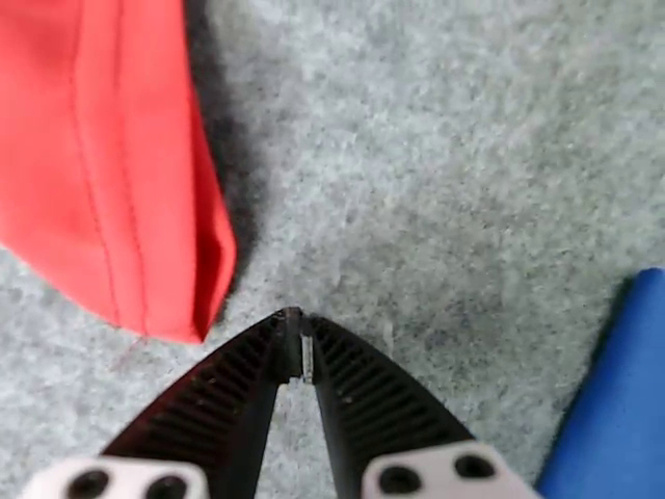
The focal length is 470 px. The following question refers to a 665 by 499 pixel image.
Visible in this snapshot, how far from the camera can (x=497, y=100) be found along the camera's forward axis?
0.11 metres

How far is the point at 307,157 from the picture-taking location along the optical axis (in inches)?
4.29

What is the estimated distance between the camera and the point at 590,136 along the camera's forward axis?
4.30 inches

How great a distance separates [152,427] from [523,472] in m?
0.11

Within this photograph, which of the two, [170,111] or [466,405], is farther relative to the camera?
[466,405]

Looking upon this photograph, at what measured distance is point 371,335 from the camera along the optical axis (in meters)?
0.12

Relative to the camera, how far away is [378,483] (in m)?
0.07

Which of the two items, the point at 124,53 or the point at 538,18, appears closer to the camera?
the point at 124,53

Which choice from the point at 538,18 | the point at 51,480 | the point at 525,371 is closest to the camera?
the point at 51,480

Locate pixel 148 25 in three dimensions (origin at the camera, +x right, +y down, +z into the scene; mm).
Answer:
(-30, -37, 82)

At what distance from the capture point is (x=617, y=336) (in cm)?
12.0

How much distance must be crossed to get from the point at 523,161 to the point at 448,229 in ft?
0.07

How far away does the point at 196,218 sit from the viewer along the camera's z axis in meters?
0.09

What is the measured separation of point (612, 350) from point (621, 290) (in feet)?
0.05

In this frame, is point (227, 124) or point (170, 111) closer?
point (170, 111)

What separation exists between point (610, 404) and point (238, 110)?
0.387 feet

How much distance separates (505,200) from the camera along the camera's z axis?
0.371 feet

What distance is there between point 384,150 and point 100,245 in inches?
2.51

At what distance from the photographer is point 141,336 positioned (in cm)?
12.0

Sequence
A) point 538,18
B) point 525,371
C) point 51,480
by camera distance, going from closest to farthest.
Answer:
point 51,480
point 538,18
point 525,371

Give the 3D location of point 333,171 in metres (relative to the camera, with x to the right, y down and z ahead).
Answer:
(0.003, -0.017, 0.110)

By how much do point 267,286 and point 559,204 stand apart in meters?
0.07

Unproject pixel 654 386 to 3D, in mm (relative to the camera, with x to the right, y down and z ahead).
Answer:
(85, 36, 120)
